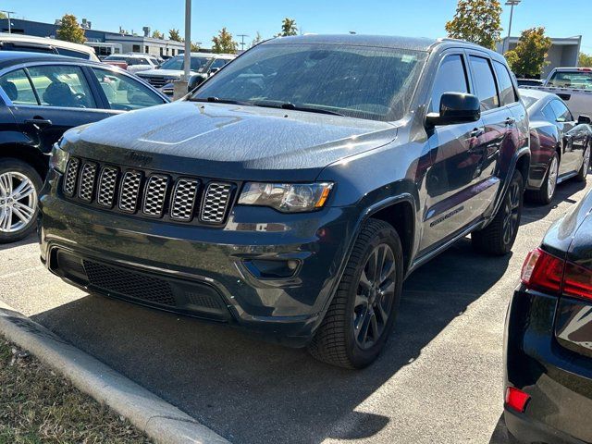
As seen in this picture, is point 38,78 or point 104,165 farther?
point 38,78

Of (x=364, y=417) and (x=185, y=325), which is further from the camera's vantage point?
(x=185, y=325)

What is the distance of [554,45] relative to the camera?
5241 cm

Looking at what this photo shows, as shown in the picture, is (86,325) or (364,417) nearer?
(364,417)

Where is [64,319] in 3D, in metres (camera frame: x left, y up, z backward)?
(1.47, -0.62, -4.09)

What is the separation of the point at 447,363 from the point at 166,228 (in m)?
1.86

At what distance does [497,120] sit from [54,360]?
385 cm

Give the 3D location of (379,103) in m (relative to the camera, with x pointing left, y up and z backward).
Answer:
(-0.52, 0.75, -4.04)

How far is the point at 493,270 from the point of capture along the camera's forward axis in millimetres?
5695

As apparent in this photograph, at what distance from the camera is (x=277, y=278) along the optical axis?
2967 millimetres

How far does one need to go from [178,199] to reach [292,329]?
2.72 feet

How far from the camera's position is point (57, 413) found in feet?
9.41

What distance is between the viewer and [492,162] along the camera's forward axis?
5.16 meters

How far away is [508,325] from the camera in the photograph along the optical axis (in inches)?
100

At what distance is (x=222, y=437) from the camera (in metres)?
2.91

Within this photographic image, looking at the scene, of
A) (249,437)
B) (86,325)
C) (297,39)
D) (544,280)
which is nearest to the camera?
(544,280)

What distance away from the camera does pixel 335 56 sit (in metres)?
4.49

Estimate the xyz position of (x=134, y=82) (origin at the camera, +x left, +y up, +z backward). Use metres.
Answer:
(1.68, 1.45, -6.71)

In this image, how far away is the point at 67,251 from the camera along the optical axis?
3.44 m

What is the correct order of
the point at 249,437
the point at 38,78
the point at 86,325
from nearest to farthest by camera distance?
the point at 249,437 → the point at 86,325 → the point at 38,78

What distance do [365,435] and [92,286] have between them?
5.30 feet

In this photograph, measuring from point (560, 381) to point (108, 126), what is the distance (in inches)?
105

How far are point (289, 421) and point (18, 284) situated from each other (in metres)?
2.54
